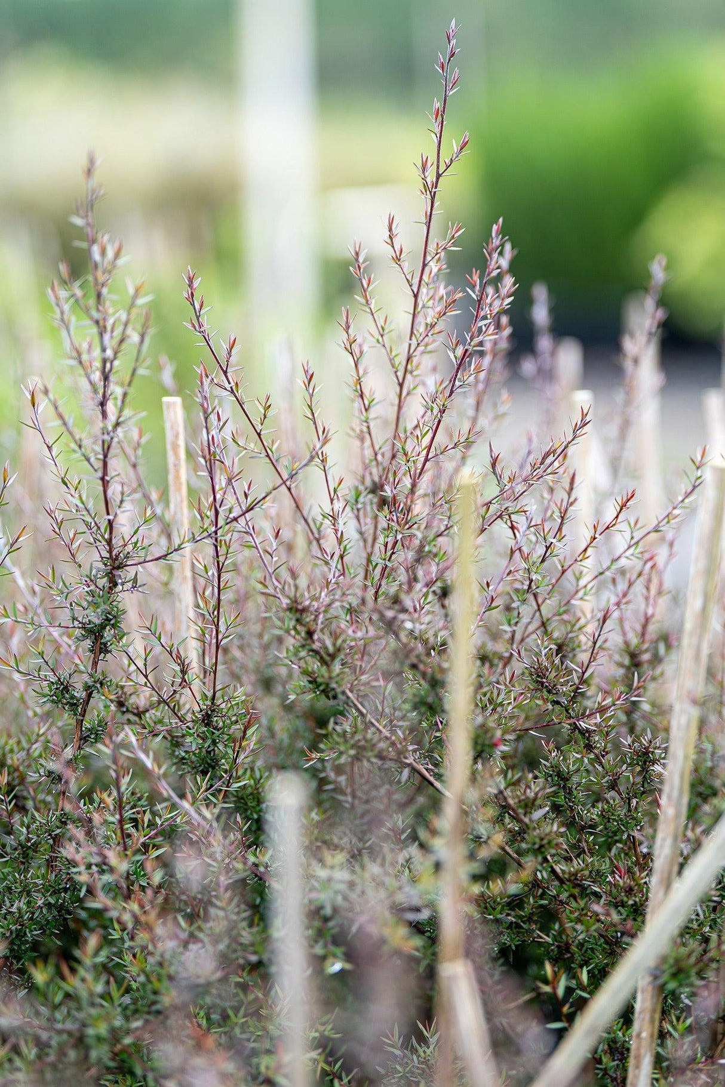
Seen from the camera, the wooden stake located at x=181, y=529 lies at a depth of 32 inches.
